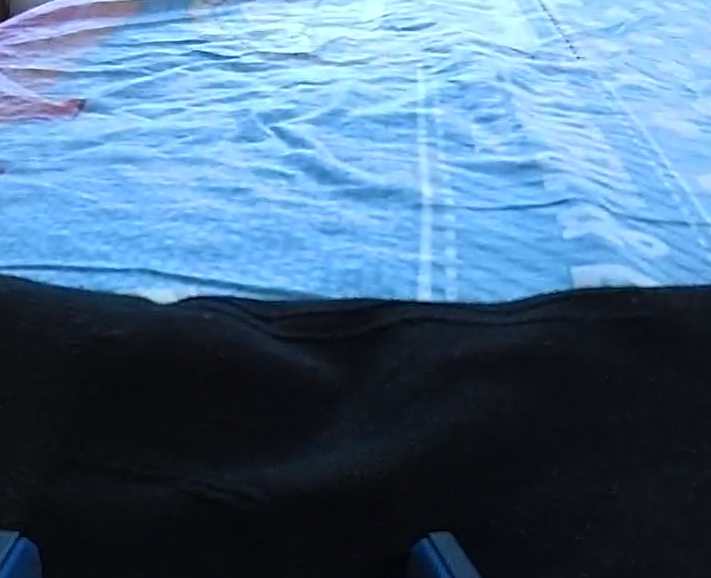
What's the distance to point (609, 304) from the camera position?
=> Approximately 162 mm.
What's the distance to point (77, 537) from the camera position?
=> Approximately 106 mm.
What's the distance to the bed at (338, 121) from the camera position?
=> Approximately 304 mm.
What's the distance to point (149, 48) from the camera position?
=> Approximately 442 mm.
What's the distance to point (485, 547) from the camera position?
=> Approximately 116 mm.
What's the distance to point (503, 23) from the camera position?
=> Approximately 457 mm.
